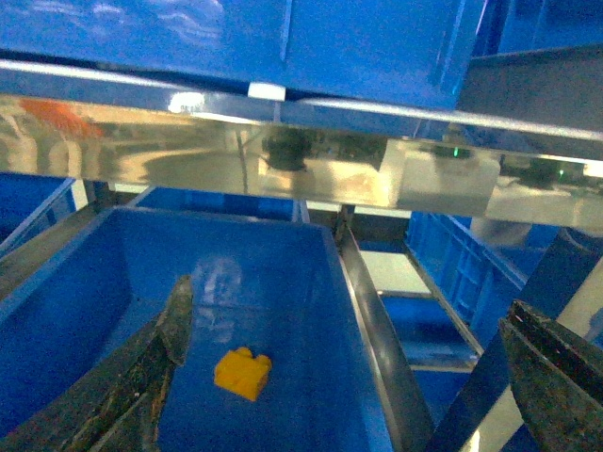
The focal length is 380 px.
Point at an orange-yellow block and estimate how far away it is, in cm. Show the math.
Pixel: (241, 374)
Opposite edges: (220, 361), (266, 382)
Span in the image = √((266 - 220)² + (382 - 361)²) = 51 px
Physical span ≈ 6.7 cm
Distance from the camera = focal length · physical span / span in the image = 380 · 6.7 / 51 = 49.9 cm
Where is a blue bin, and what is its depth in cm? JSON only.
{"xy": [296, 314], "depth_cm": 67.0}
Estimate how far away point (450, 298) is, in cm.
81.1
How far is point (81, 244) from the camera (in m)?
0.486
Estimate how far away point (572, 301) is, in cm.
24.1
